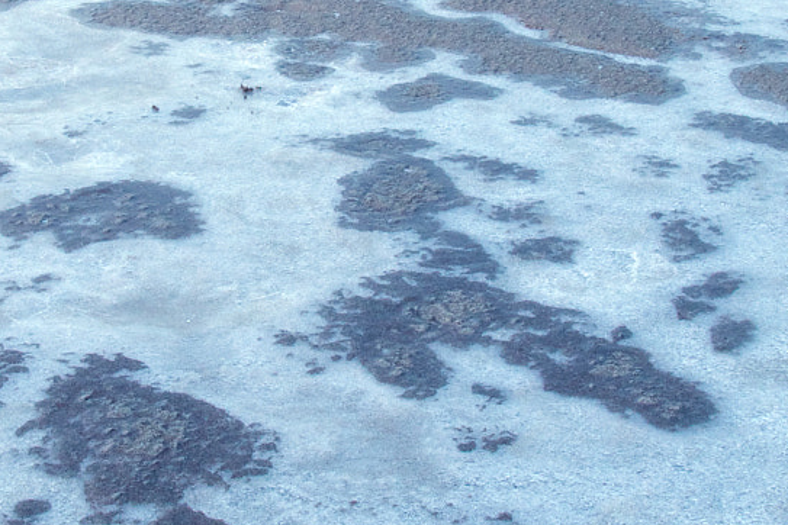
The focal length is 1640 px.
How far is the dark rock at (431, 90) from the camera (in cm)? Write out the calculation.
Edges: (380, 102), (496, 85)
Physical size ≈ 17.1 cm
Size in the image = √((496 - 380)² + (102 - 85)²) = 117 px
Distance = focal length × physical size / size in the image = 1640 × 17.1 / 117 = 239.7 cm
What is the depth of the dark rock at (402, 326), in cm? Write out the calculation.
Edges: (361, 364), (484, 248)
Physical size ≈ 18.7 cm
Size in the image = √((484 - 361)² + (364 - 248)²) = 169 px
Distance = focal length × physical size / size in the image = 1640 × 18.7 / 169 = 181.5 cm
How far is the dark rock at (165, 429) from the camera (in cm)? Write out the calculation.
Edges: (71, 370), (262, 472)
Physical size ≈ 21.3 cm
Size in the image = √((262 - 71)² + (472 - 370)²) = 217 px
Distance = focal length × physical size / size in the image = 1640 × 21.3 / 217 = 161.0 cm
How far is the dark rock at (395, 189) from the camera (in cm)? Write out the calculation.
Edges: (339, 207), (466, 201)
Physical size ≈ 16.2 cm
Size in the image = √((466 - 339)² + (207 - 201)²) = 127 px
Distance = focal length × physical size / size in the image = 1640 × 16.2 / 127 = 209.2 cm
